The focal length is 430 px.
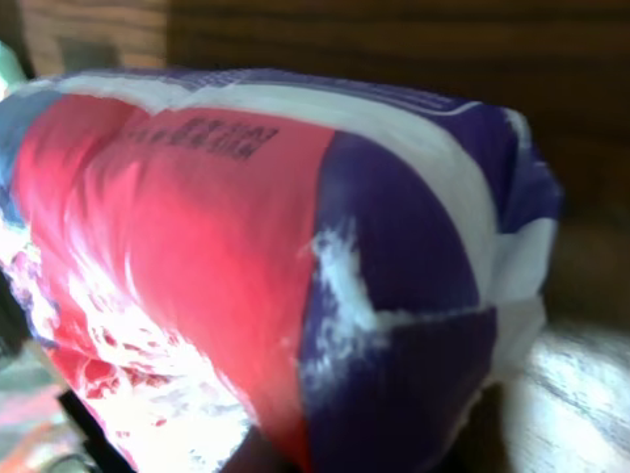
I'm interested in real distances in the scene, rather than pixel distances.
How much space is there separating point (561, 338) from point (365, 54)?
0.068 meters

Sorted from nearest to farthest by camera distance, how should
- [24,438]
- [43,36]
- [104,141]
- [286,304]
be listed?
[286,304] < [104,141] < [43,36] < [24,438]

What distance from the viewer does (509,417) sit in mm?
97

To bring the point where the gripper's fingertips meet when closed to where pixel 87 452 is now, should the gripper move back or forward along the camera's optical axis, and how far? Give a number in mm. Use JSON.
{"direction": "forward", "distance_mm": 453}

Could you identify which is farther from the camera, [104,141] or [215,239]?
[104,141]

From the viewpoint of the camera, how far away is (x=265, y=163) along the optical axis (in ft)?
0.210

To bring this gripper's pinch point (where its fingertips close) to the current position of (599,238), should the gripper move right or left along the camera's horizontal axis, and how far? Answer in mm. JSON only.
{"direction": "right", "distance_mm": 44}

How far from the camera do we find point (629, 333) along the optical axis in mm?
72

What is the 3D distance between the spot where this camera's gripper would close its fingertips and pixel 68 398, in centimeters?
63.8

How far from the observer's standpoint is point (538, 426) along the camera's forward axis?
92 millimetres

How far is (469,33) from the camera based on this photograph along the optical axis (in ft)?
0.231

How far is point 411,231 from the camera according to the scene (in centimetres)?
5.6

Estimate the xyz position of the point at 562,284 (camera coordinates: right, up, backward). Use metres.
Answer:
(0.046, -0.009, -0.076)

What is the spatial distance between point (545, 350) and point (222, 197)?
70 millimetres

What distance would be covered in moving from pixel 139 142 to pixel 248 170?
31 millimetres

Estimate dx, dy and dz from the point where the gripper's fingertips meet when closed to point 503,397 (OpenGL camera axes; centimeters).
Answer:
(4.0, -0.3, -0.1)

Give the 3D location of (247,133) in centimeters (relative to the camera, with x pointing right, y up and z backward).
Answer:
(-1.1, 1.7, -6.9)

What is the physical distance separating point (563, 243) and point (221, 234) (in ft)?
0.193

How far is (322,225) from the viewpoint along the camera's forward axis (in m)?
0.056

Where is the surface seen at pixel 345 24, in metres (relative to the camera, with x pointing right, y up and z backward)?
(0.006, 0.043, -0.086)

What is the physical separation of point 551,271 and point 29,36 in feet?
0.767

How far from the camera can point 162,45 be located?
0.431ft

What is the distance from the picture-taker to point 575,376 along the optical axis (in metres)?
0.082

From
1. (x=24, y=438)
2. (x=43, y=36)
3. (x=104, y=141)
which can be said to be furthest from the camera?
(x=24, y=438)

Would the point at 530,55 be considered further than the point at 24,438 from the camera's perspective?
No
